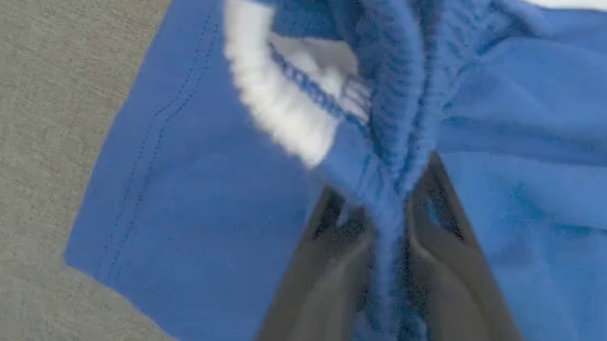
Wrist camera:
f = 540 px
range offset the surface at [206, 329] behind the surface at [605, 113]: 55 mm
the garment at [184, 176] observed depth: 208 mm
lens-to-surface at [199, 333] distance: 207 mm
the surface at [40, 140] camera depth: 234 mm
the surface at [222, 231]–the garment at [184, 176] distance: 26 mm
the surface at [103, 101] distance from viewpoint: 226 mm
